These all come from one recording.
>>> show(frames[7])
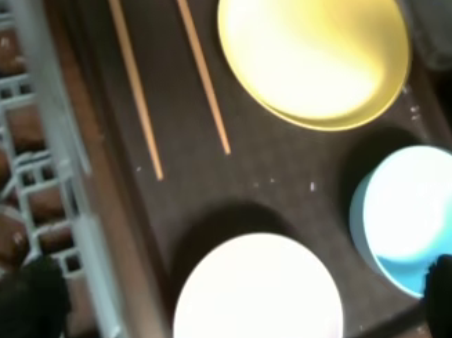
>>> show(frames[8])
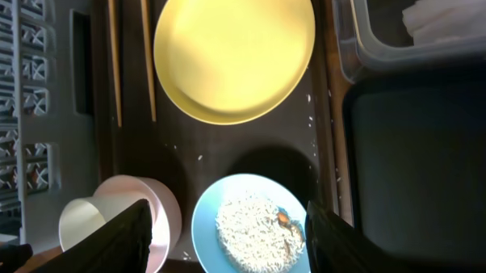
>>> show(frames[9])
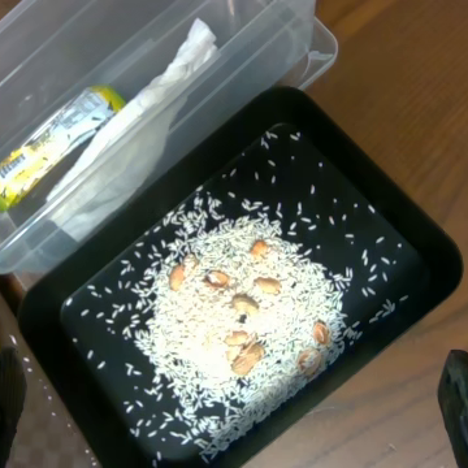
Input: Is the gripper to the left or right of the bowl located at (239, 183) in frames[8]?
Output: Left.
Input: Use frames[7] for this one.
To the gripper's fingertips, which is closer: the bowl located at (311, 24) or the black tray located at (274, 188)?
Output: The black tray.
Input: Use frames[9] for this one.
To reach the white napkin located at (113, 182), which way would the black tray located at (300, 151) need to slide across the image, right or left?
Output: Left.
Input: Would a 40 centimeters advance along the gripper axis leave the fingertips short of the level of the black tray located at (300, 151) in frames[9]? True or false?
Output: False.
